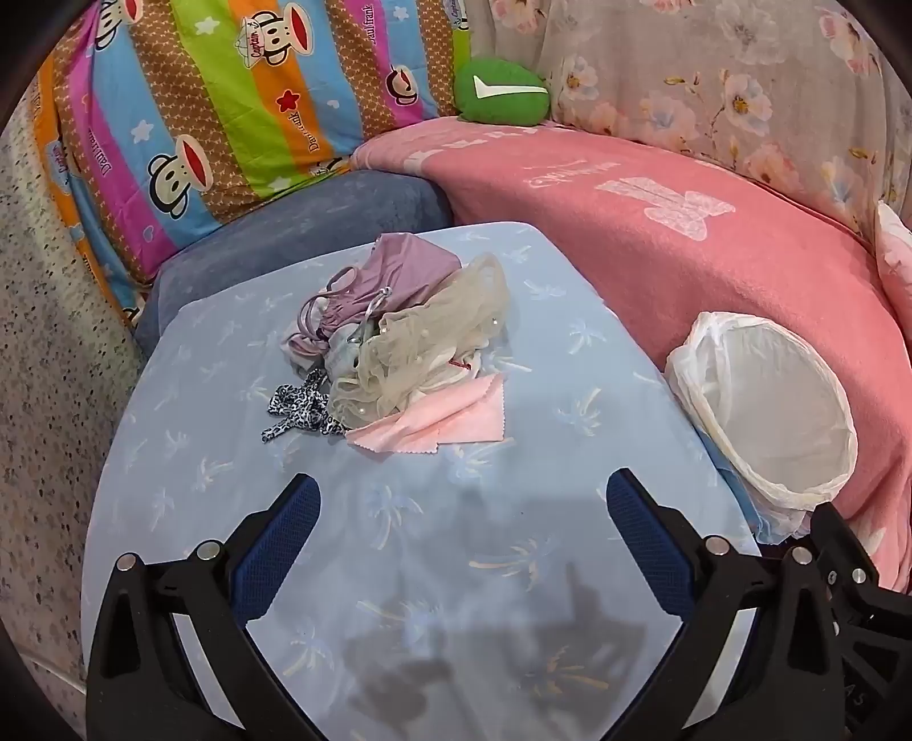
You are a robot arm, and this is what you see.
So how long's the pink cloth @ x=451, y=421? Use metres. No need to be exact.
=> Around 0.13 meters
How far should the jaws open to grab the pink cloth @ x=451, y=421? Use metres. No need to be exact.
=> Around 0.04 meters
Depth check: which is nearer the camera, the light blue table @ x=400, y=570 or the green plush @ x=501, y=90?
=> The light blue table
